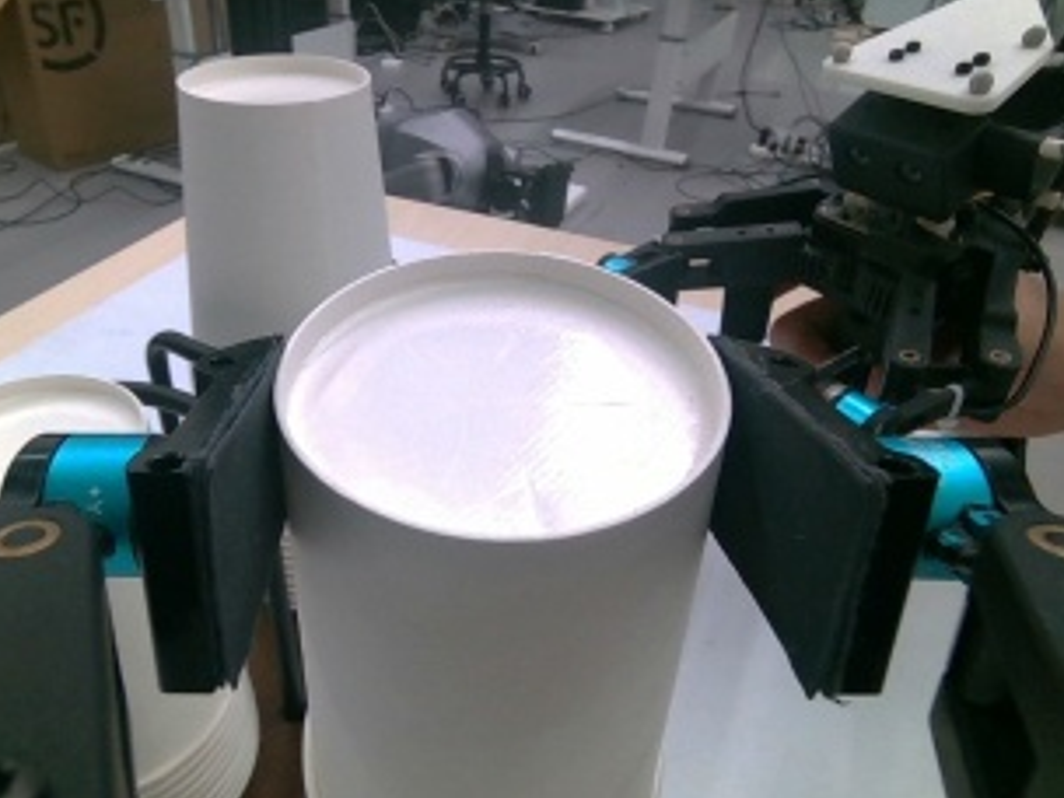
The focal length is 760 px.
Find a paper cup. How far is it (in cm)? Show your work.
Position in the image: (505, 397)
Edge pixels: (295, 530), (705, 530)
Span in the image = 705 - 295 = 410 px
Real span ≈ 4.8 cm
Distance = focal length × real span / span in the image = 760 × 4.8 / 410 = 8.9 cm
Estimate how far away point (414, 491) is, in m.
0.082
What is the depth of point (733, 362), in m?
0.097
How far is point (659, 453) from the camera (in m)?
0.086
